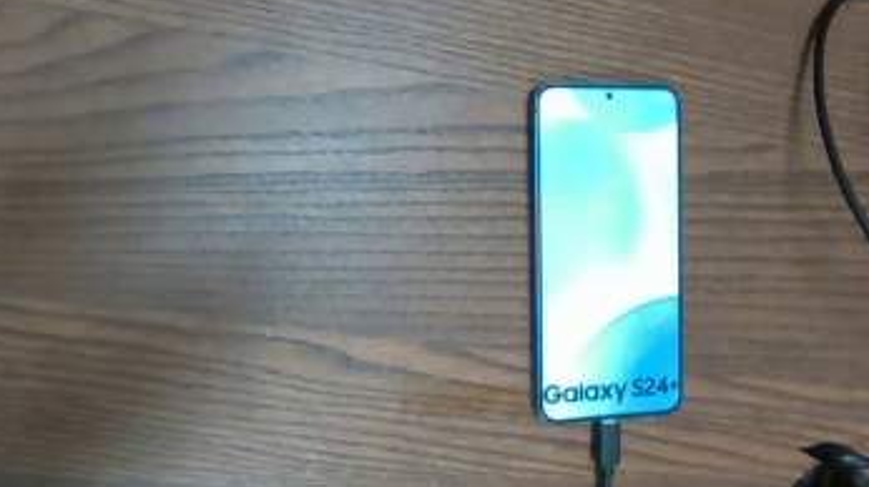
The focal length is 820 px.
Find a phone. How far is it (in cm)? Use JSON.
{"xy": [606, 126], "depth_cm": 38.3}
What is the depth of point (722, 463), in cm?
41.1
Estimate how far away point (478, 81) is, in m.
0.378
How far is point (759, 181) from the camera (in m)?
0.412
